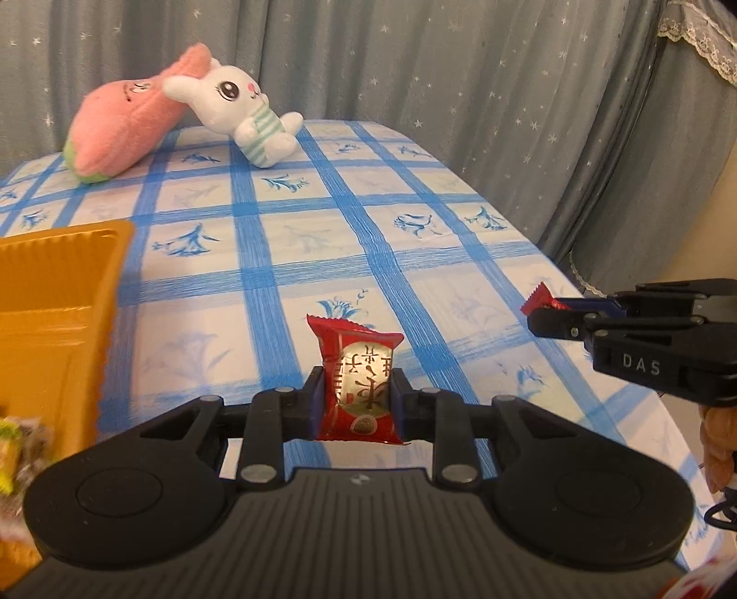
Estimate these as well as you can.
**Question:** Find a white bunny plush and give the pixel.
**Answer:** (240, 106)

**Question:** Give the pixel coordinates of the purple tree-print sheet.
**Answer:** I can't find the purple tree-print sheet in this picture.

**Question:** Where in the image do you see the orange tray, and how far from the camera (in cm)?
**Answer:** (69, 286), 21 cm

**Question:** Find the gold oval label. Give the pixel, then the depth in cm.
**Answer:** (359, 383), 14 cm

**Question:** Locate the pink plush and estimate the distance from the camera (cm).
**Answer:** (125, 125), 31 cm

